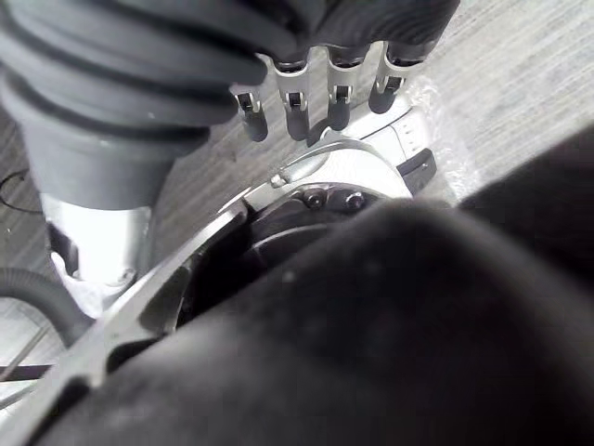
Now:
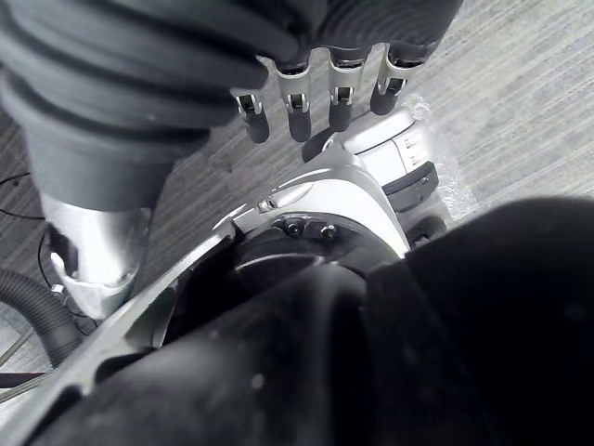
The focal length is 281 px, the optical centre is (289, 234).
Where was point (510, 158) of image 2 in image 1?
[520, 141]
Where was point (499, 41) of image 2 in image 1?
[511, 18]
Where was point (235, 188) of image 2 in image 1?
[240, 177]
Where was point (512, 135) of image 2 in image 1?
[523, 117]
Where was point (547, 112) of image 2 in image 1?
[559, 93]
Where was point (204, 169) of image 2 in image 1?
[208, 159]
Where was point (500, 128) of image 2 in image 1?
[511, 110]
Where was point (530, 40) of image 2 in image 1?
[543, 17]
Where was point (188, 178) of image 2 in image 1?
[193, 169]
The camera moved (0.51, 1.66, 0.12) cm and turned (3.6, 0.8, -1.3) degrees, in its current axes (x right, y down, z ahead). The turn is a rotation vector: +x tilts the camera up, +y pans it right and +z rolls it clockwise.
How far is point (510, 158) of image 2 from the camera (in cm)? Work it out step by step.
In image 1: (520, 141)
Lens distortion: small
Without the rotation = (520, 141) rotated by (-3.6, -0.8, 1.3) degrees = (511, 166)
Disparity in y = 166 - 158 = 8 px, too small to triangulate
Depth by eye: about 60.1 cm
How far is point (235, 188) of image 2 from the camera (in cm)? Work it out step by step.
In image 1: (240, 177)
Lens distortion: small
Without the rotation = (240, 177) rotated by (-3.6, -0.8, 1.3) degrees = (238, 194)
Disparity in y = 194 - 188 = 6 px, too small to triangulate
Depth by eye: about 70.6 cm
